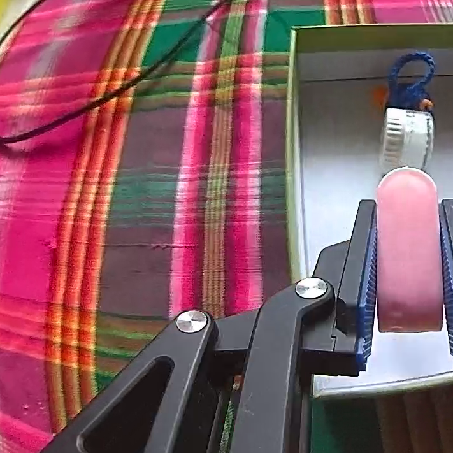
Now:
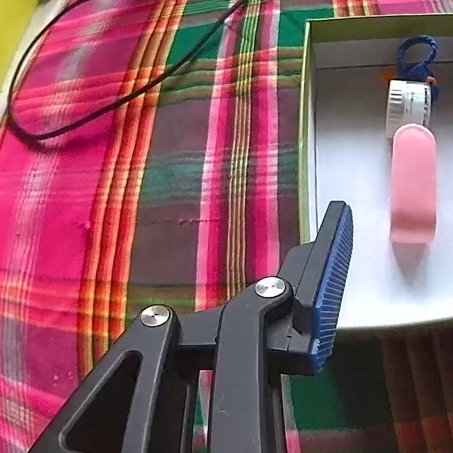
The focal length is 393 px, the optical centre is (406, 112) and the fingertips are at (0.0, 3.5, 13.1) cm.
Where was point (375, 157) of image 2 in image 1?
[366, 183]
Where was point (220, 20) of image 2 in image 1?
[202, 18]
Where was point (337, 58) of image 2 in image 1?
[325, 70]
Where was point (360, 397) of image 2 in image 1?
[356, 448]
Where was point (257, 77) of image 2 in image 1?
[239, 84]
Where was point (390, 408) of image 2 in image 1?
out of view
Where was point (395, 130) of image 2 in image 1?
[388, 170]
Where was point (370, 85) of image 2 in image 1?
[361, 102]
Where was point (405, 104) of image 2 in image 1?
[404, 136]
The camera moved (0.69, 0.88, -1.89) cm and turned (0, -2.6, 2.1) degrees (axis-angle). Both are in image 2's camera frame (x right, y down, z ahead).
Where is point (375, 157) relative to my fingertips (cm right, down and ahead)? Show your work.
Same point in image 1: (366, 183)
Lens distortion: small
With the camera's turn undone = (366, 183) rotated by (0, 2.6, -2.1) degrees = (387, 184)
Shift in y = 184 - 157 = 27 px
Pixels from centre = 184 - 112 = 72 px
Depth = (focal length * move down - pixels from centre * move ahead) / shift = (393 * 0.88 - 72 * (-1.89)) / 27 = (345.84 - (-136.08)) / 27 = 481.92 / 27 = 17.8 cm
Right of the camera = (x - centre x) * depth / focal length = (375 - 406) * 17.8 / 393 = -1.4 cm
Down from the camera = (y - centre y) * depth / focal length = (157 - 112) * 17.8 / 393 = 2.0 cm
Offset = (right, down, depth) - fingertips = (-1.4, 2.0, 17.8) - (0.0, 3.5, 13.1) = (-1.4, -1.5, 4.7) cm
Between the fingers? no
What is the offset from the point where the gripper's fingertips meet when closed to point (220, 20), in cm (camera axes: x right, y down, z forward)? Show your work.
Same point in image 1: (202, 18)
Lens distortion: too large to triangulate
Depth by eye ~ 22.9 cm
Right of the camera ~ -12.1 cm
Down from the camera ~ -6.0 cm
Offset = (right, down, depth) - fingertips = (-12.1, -6.0, 22.9) - (0.0, 3.5, 13.1) = (-12.1, -9.5, 9.8) cm
Between the fingers? no
